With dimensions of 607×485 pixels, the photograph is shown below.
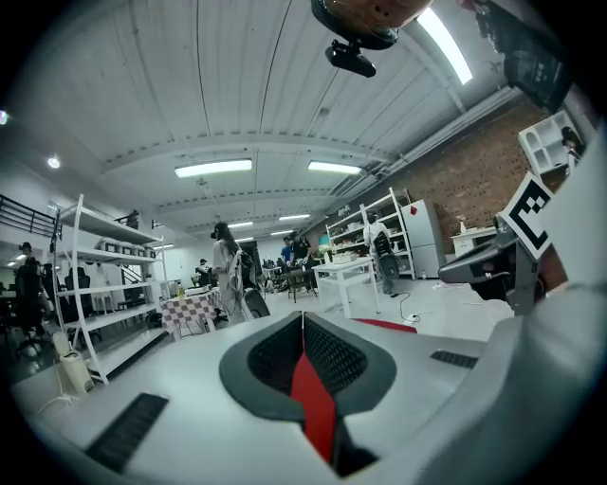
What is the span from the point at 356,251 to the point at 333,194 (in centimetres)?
201.5

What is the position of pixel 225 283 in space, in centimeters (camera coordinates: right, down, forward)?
(-85.9, 47.2, 147.0)

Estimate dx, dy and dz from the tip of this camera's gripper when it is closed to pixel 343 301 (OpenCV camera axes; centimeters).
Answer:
(49.8, 67.8, 152.9)

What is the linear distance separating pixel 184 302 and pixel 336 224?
4.517m

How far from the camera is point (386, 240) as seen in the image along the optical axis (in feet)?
7.757

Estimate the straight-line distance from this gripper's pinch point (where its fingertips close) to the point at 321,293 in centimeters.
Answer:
243.3

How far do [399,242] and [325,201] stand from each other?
2.951 m

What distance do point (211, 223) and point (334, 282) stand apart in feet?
15.894

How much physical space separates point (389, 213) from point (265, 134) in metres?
3.467

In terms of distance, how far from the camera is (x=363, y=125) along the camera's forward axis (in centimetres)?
204.7

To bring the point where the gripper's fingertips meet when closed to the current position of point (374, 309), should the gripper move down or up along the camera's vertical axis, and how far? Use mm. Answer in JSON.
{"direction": "down", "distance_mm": 995}

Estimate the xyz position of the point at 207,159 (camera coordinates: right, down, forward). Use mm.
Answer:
(-1653, -1437, 2046)

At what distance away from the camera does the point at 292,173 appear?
3.289 metres

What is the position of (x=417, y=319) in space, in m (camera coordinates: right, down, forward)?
(1.396, 0.945, 1.335)

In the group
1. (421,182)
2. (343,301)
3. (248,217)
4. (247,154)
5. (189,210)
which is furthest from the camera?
(248,217)

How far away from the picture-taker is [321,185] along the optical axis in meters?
4.199

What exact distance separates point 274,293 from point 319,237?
2784 millimetres

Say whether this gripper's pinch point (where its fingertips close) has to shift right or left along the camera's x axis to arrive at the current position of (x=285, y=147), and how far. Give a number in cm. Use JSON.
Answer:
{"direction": "left", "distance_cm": 26.8}

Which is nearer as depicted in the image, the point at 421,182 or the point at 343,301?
the point at 343,301

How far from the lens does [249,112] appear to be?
1479 mm

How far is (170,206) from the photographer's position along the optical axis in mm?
2931

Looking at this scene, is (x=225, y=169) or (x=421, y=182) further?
(x=421, y=182)

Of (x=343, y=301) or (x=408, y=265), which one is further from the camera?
(x=408, y=265)

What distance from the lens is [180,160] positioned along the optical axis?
1808 mm

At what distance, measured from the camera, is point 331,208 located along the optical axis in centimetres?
530.5

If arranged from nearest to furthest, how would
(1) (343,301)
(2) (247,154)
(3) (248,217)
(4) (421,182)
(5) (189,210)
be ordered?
(1) (343,301), (2) (247,154), (4) (421,182), (5) (189,210), (3) (248,217)

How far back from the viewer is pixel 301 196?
4.288 metres
